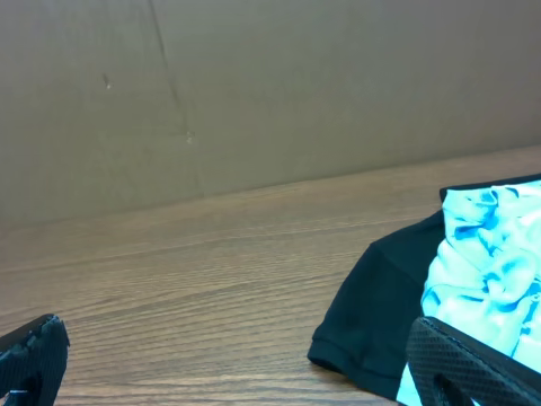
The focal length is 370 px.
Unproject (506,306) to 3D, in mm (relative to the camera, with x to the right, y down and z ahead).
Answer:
(174, 76, 286)

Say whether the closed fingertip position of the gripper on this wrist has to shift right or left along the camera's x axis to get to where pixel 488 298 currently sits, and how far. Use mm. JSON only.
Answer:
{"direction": "right", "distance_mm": 176}

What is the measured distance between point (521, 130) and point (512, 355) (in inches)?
18.38

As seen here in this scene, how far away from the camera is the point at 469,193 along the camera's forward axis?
447 mm

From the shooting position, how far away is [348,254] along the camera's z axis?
0.43m

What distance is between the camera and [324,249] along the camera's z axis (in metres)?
0.45

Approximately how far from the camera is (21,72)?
52.2cm

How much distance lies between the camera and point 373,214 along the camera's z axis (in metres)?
0.50

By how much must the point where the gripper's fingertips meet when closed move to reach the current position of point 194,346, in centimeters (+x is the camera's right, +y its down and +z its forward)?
(-6.3, 10.0, 24.3)

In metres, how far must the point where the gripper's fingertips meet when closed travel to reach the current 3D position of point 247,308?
0.29

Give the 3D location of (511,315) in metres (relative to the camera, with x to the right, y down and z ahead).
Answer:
(0.173, 0.081, 0.280)

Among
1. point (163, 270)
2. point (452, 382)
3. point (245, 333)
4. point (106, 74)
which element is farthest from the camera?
point (106, 74)

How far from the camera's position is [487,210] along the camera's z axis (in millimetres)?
399

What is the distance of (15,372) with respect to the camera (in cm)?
6.9

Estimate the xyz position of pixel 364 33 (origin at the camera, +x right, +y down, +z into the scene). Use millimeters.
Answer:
(130, -238, 523)

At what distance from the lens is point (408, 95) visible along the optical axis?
570 mm

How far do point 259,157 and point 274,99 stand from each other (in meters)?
0.10

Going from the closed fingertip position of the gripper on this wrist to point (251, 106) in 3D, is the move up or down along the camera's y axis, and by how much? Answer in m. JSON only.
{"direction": "up", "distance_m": 0.184}

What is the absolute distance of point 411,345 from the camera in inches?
3.89

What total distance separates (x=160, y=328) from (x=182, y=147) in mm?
321

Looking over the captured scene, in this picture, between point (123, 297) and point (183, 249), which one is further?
point (183, 249)

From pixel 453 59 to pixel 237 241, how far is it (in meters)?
0.41

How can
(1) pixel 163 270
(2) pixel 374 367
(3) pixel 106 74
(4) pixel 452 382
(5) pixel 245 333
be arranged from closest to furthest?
1. (4) pixel 452 382
2. (2) pixel 374 367
3. (5) pixel 245 333
4. (1) pixel 163 270
5. (3) pixel 106 74

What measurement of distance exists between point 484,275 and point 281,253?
210mm

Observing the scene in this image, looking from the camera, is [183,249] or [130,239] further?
[130,239]

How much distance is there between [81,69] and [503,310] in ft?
1.93

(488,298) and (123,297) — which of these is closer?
(488,298)
